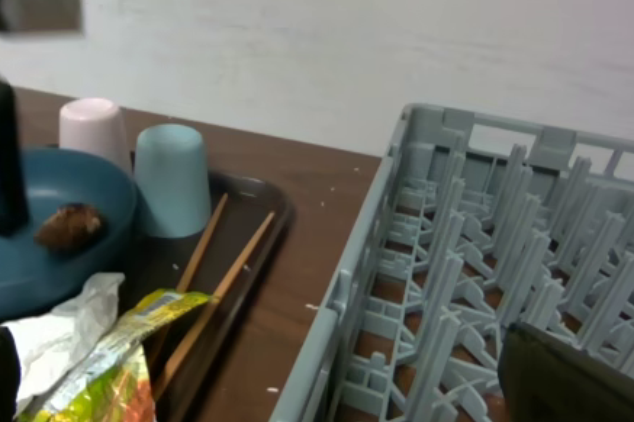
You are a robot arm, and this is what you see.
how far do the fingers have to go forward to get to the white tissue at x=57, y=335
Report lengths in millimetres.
About 136 mm
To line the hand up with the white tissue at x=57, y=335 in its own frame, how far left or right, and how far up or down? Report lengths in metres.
Left 0.117 m and down 0.112 m
